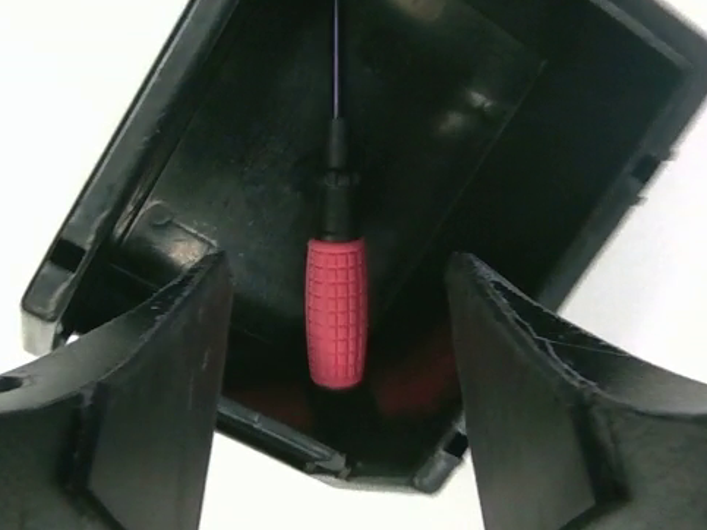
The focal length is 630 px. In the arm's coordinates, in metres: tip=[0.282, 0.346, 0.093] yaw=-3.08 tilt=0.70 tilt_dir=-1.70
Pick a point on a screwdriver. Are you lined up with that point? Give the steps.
Screwdriver: pixel (334, 251)
Going straight down, the gripper lands at: (304, 193)
Offset right in the picture ≈ 0.008 m
Offset up in the picture ≈ -0.016 m
Picture right, in the arm's axes = (cos(yaw), sin(yaw)) = (cos(-3.08), sin(-3.08)) = (-0.998, -0.062)
Picture up, in the arm's axes = (-sin(yaw), cos(yaw)) = (0.062, -0.998)
Move = offset right · picture right + offset up · picture up = 0.008 · (-0.998, -0.062) + (-0.016) · (0.062, -0.998) = (-0.009, 0.015) m
Target = tip + move = (0.282, 0.346) + (-0.009, 0.015) = (0.273, 0.361) m
Distance to move = √((-0.009)² + 0.015²) = 0.017 m
Lined up (within 0.02 m)? 0.017 < 0.02, so yes
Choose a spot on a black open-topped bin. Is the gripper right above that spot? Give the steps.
Black open-topped bin: pixel (529, 76)
Going straight down, the gripper lands at: (304, 193)
Offset right in the picture ≈ 0.084 m
Offset up in the picture ≈ 0.043 m
Picture right, in the arm's axes = (cos(yaw), sin(yaw)) = (cos(-3.08), sin(-3.08)) = (-0.998, -0.062)
Picture up, in the arm's axes = (-sin(yaw), cos(yaw)) = (0.062, -0.998)
Move = offset right · picture right + offset up · picture up = 0.084 · (-0.998, -0.062) + 0.043 · (0.062, -0.998) = (-0.081, -0.048) m
Target = tip + move = (0.282, 0.346) + (-0.081, -0.048) = (0.201, 0.298) m
Distance to move = √((-0.081)² + (-0.048)²) = 0.094 m
Lined up (within 0.02 m)? 0.094 ≥ 0.02, so no
